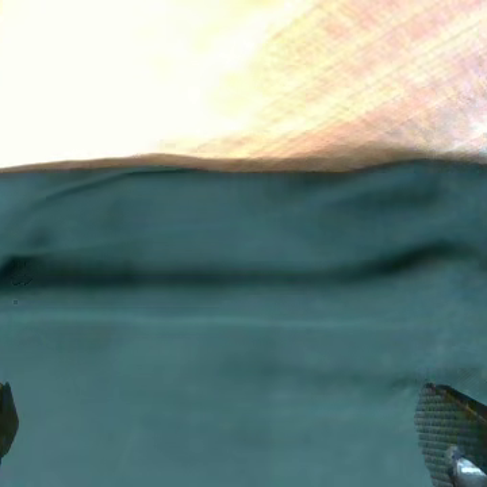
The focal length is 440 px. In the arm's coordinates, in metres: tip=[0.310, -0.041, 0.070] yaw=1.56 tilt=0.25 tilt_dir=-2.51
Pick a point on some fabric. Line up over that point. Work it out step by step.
Fabric: at (217, 317)
Spot straight below the gripper: (247, 285)
Offset right in the image ~ -0.013 m
Offset up in the image ~ -0.014 m
Image right, in the arm's axes = (cos(yaw), sin(yaw)) = (cos(1.56), sin(1.56)) = (0.011, 1.000)
Image up, in the arm's axes = (-sin(yaw), cos(yaw)) = (-1.000, 0.011)
Move = offset right * image right + offset up * image up = -0.013 * (0.011, 1.000) + (-0.014) * (-1.000, 0.011) = (0.014, -0.013) m
New position = tip + move = (0.310, -0.041) + (0.014, -0.013) = (0.324, -0.054) m
Length of the move = sqrt(0.014**2 + (-0.013)**2) = 0.019 m
Lined up before the move (within 0.02 m)? 0.019 < 0.02, so yes
